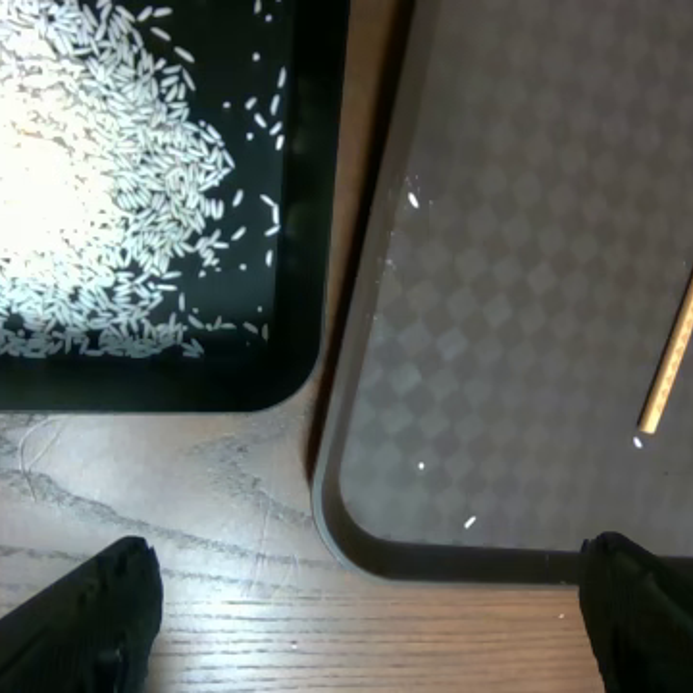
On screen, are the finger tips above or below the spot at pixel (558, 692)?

Above.

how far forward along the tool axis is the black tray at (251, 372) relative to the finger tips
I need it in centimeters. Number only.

13.6

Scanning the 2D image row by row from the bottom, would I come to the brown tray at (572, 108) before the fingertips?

No.

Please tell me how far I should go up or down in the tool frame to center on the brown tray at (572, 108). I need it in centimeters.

up by 4.8

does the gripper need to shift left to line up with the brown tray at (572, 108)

No.

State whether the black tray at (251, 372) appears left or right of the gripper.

left

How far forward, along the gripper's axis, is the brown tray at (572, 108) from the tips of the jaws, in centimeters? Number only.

20.6

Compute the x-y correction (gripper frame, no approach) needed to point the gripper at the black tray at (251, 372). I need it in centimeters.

left by 4.2, then down by 3.9

